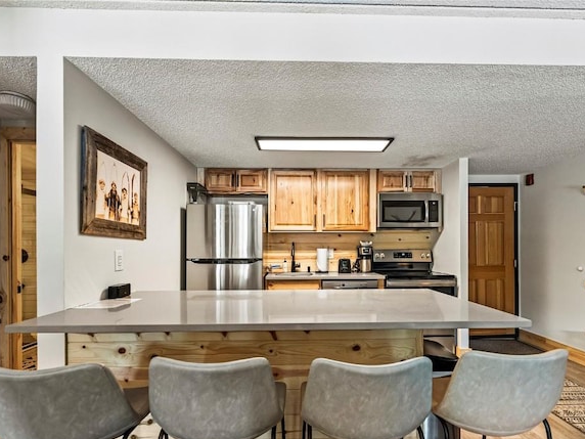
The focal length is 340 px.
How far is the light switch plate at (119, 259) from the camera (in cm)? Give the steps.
Endpoints: (118, 249), (119, 271)
Real span ≈ 14.8 cm
Span in pixels = √((119 − 118)² + (271 − 249)²) = 22 px
Distance = focal length × real span / span in pixels = 340 × 14.8 / 22 = 228.7 cm
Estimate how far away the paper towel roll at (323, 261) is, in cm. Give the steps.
Endpoints: (323, 248), (322, 272)
Real span ≈ 31.6 cm
Span in pixels = √((323 − 322)² + (272 − 248)²) = 24 px
Distance = focal length × real span / span in pixels = 340 × 31.6 / 24 = 447.7 cm
